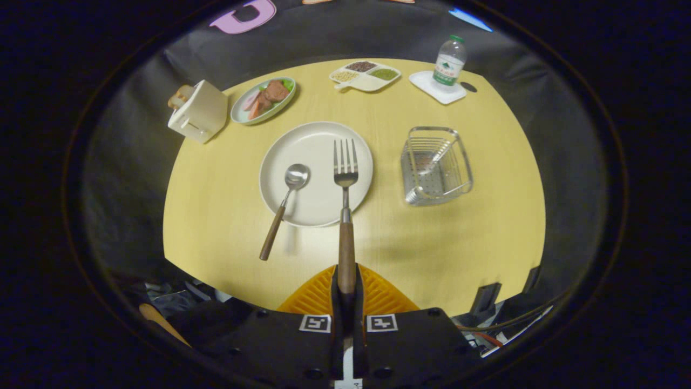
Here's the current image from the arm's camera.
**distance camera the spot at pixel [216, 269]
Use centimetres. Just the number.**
30.5

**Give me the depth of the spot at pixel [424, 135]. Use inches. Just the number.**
12.4

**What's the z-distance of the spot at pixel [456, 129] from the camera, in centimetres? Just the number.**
31.4

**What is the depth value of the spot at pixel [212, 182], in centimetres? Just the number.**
35.3

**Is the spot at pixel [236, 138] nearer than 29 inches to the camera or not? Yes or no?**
Yes

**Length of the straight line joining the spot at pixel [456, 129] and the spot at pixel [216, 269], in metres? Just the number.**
0.671

